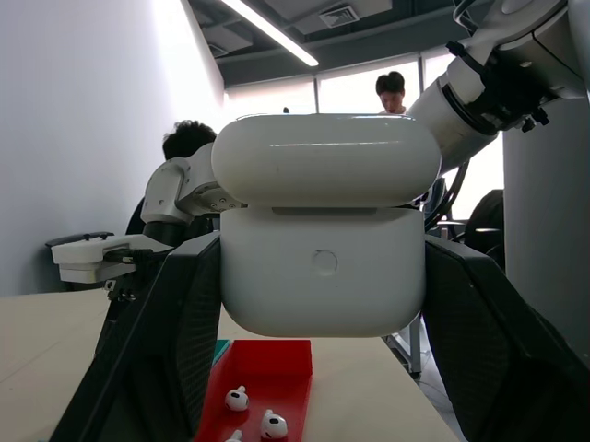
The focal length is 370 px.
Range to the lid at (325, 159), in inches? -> 3.0
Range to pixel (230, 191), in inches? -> 3.3
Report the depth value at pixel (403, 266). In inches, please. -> 3.3
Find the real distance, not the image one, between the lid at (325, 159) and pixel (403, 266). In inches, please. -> 1.2
